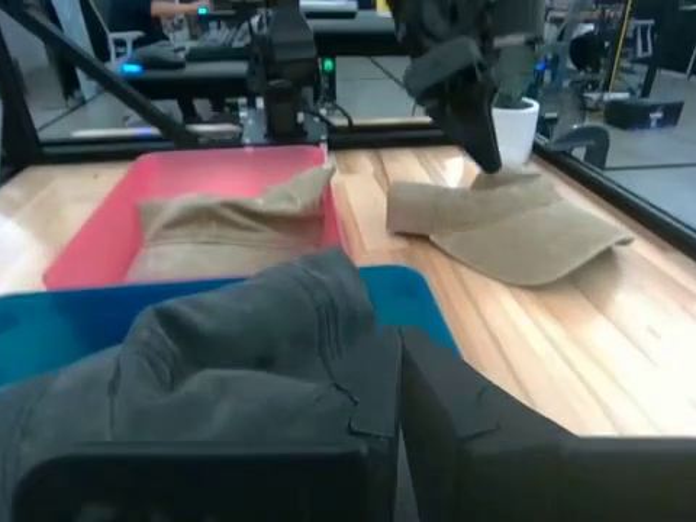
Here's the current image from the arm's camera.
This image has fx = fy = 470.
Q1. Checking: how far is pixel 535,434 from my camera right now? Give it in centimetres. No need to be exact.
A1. 6 centimetres

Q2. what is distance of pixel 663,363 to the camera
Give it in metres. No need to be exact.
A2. 0.31 metres

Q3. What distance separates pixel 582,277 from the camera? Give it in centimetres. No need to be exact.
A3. 41 centimetres

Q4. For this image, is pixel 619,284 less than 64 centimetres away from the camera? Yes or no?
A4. yes

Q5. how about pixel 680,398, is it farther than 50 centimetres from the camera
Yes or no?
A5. no

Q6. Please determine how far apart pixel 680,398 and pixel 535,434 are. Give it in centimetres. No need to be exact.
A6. 30 centimetres

